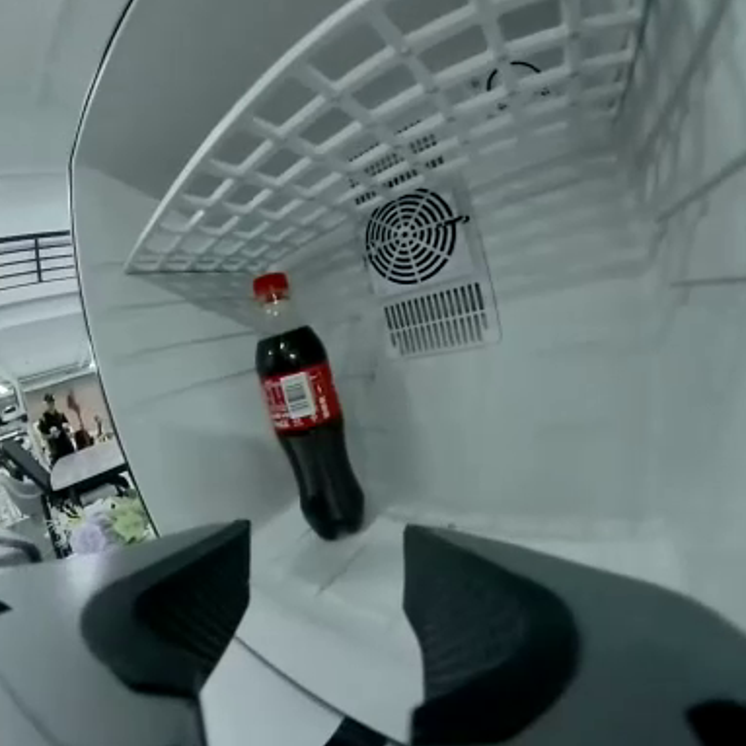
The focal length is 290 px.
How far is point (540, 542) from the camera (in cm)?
19.0
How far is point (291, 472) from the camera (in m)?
0.333
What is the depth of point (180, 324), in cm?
25.1
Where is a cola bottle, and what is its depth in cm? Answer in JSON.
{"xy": [308, 433], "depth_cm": 23.5}
